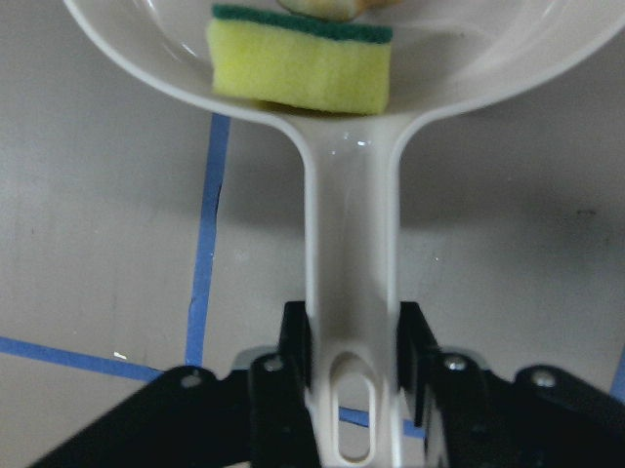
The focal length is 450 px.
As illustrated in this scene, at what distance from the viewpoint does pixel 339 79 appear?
156 mm

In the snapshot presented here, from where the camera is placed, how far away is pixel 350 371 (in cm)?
15.0

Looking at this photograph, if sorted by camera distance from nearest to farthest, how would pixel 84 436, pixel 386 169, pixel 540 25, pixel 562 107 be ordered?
pixel 84 436 < pixel 386 169 < pixel 540 25 < pixel 562 107

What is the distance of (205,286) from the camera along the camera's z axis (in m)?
0.251

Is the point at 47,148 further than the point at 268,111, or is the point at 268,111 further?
the point at 47,148

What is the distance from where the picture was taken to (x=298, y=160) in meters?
0.240

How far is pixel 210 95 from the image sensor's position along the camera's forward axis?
0.160 m

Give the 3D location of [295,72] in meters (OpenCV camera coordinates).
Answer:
(-0.007, -0.055, 0.155)

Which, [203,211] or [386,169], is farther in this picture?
[203,211]

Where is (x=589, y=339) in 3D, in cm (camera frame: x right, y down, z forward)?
(14.5, 5.7, 23.9)

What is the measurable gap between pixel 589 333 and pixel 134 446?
23.6cm

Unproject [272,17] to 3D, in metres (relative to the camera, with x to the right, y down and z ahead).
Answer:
(-0.015, -0.074, 0.155)

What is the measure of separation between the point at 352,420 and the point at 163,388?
168 millimetres

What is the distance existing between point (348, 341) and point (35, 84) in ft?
0.729

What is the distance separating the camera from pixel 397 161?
0.487 ft

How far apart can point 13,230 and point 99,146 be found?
0.233ft

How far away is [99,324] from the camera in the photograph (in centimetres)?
25.7

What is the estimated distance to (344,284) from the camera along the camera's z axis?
0.152 m

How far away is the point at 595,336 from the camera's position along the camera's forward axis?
239mm

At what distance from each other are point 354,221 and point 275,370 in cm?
6.4

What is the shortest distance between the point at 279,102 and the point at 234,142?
3.45 inches

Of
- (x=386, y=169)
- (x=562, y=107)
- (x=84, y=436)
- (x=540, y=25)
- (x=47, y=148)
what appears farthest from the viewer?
(x=47, y=148)

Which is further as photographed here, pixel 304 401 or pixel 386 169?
pixel 386 169
